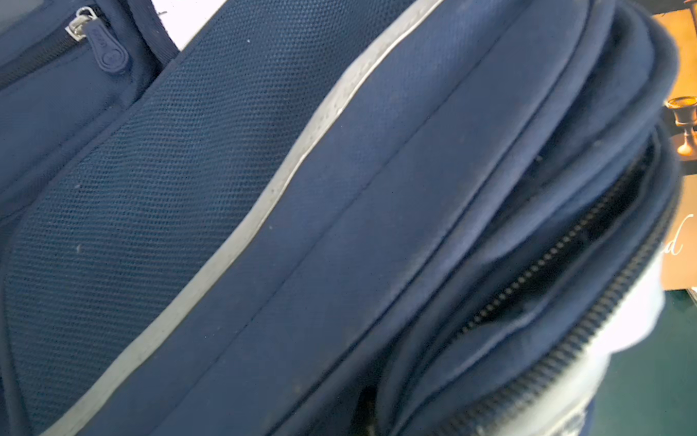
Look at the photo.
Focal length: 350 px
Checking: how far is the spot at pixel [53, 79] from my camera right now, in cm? From the lens, the spot at pixel [53, 79] is about 19.1 centimeters away.
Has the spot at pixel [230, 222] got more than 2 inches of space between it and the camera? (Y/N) Y.
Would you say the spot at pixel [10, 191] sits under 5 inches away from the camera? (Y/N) N.
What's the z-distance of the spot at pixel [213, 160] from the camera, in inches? Seen from the camera, the spot at pixel [213, 160] lies at a depth of 5.1 inches.
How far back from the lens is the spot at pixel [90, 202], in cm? The spot at pixel [90, 202] sits 14.5 centimeters from the camera.
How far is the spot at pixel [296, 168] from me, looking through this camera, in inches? The spot at pixel [296, 168] is at a depth of 3.9 inches.
